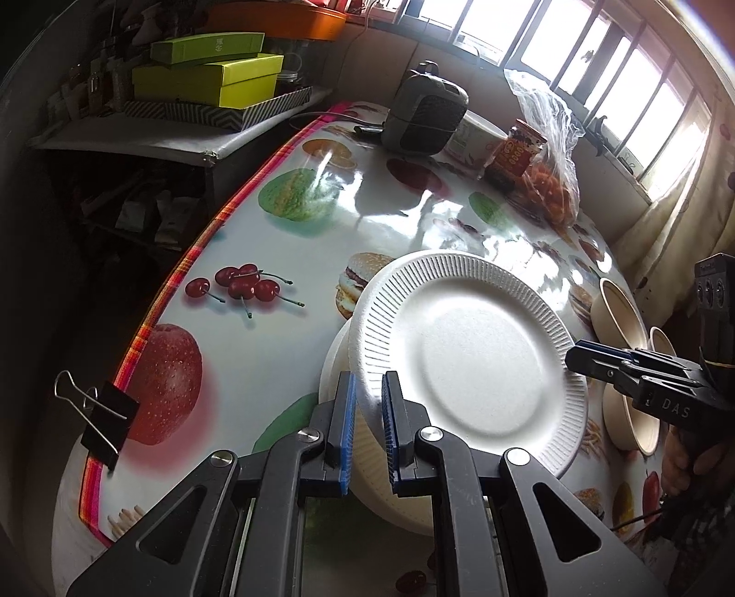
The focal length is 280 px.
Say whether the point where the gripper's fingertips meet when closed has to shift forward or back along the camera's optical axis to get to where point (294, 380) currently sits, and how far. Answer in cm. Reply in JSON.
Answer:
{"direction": "forward", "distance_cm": 3.3}

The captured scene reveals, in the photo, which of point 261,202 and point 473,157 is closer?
point 261,202

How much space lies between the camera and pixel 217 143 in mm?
289

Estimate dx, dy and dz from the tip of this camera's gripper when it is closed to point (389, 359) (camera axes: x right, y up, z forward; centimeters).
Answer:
(1.3, 0.8, 1.2)

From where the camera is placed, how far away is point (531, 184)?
433mm

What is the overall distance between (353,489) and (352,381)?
0.07 m

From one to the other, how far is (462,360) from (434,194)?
0.828ft

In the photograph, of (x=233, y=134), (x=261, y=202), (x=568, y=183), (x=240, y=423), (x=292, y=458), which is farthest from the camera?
(x=568, y=183)

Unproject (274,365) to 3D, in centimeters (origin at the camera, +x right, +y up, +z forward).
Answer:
(-5.6, -3.5, 16.4)

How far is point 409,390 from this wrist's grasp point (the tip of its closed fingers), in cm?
2.6

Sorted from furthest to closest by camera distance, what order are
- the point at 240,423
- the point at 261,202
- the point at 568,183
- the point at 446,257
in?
the point at 568,183, the point at 261,202, the point at 446,257, the point at 240,423

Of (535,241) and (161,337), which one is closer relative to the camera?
(161,337)

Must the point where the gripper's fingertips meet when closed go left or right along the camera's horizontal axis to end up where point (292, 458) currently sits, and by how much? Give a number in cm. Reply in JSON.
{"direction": "left", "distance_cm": 2.0}

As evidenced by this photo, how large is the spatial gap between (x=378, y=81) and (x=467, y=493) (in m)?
0.77

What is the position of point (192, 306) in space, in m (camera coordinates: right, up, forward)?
(-0.118, 0.001, 0.167)

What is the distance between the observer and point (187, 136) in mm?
288

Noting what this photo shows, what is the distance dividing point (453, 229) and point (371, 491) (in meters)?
0.27

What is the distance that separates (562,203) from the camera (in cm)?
42.1

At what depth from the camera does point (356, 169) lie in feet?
1.03

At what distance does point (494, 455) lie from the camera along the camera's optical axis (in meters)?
0.07

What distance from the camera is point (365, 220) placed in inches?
10.36

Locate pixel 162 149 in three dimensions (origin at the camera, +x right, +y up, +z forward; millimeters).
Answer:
(-277, 217, 265)

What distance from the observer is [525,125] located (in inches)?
13.17

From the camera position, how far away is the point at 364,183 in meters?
0.30

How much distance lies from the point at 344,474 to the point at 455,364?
10.7 centimetres

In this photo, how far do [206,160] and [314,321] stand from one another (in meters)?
0.27
